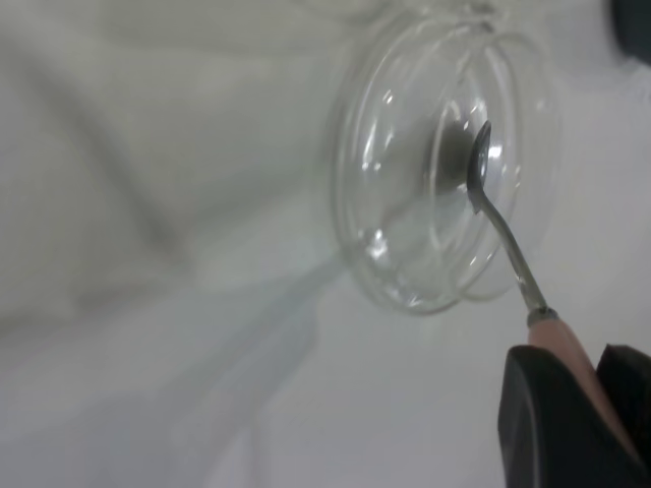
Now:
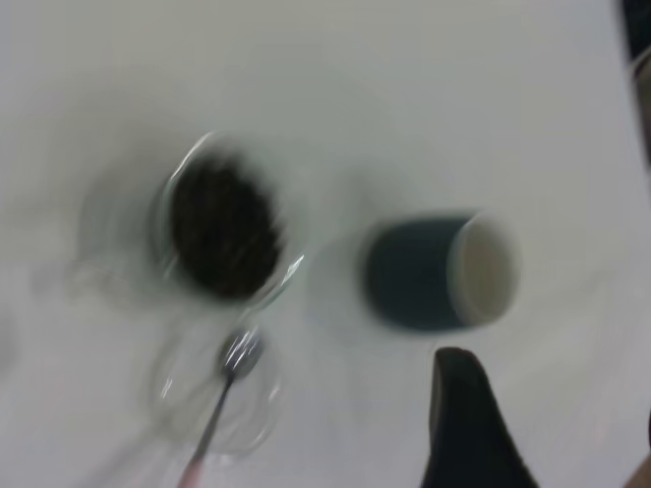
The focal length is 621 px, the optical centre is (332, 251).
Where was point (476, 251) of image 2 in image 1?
out of view
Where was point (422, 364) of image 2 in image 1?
[629, 129]
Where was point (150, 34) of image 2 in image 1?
out of view
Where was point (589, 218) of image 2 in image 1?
out of view
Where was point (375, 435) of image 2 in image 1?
[575, 239]
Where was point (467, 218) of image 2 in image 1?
out of view
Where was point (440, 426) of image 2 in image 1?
on the gripper
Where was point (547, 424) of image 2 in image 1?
out of view
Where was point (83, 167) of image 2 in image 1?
out of view
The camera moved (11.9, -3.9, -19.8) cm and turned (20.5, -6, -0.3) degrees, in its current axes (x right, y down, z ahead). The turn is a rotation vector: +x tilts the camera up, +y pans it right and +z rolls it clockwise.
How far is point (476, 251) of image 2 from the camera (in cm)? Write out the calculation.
Same point in image 1: out of view, so can't triangulate
Estimated depth: about 43.8 cm
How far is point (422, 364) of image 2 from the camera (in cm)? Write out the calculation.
Same point in image 1: (629, 129)
Lens distortion: small
Without the rotation = (629, 129) rotated by (-20.5, 6, 0.3) degrees = (712, 355)
Shift in x = 712 - 422 = 290 px
Pixels from centre = 712 - 332 = 380 px
Depth = (focal length * move right - pixels from centre * move ahead) / shift = (621 * 11.9 - 380 * (-19.8)) / 290 = (7389.9 - (-7524)) / 290 = 14913.9 / 290 = 51.4 cm
